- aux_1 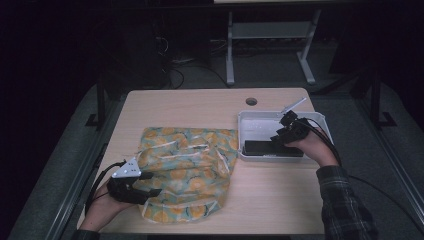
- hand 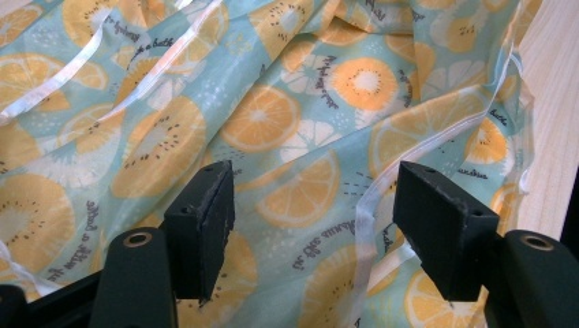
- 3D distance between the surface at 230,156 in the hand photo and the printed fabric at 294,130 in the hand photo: 4.4 cm
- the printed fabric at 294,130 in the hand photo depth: 19.0 cm
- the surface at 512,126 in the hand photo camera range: 19.8 cm
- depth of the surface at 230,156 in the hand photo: 18.0 cm
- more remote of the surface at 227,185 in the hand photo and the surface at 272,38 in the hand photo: the surface at 272,38 in the hand photo
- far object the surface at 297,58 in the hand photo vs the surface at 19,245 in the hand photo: the surface at 297,58 in the hand photo
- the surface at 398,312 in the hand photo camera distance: 14.7 cm
